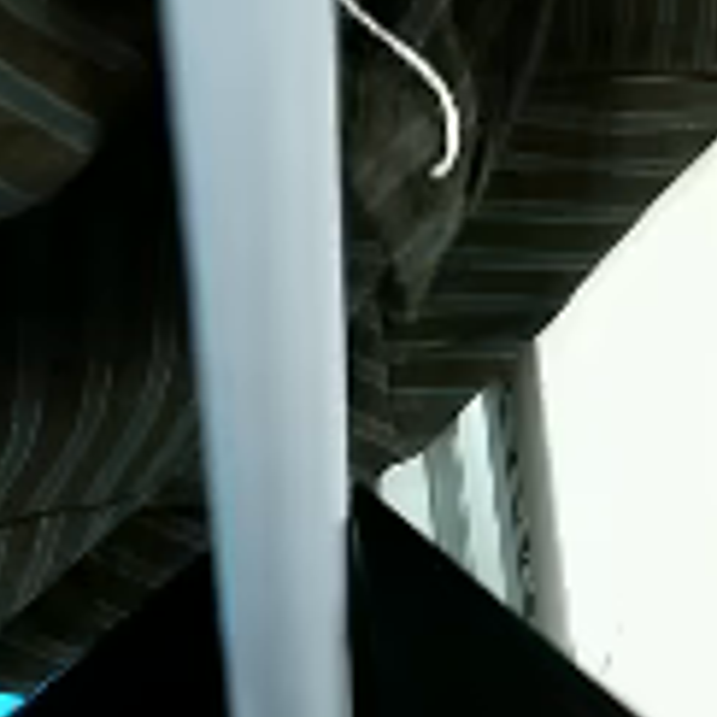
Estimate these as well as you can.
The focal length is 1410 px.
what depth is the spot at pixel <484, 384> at 324 millimeters.
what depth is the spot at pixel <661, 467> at 345 millimeters.
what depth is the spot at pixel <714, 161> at 353 millimeters.
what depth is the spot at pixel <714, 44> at 340 millimeters.
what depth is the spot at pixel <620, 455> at 341 millimeters.
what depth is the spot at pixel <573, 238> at 329 millimeters.
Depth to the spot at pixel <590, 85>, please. 328 millimeters.
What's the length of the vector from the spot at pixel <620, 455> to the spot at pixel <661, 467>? 12 millimeters.
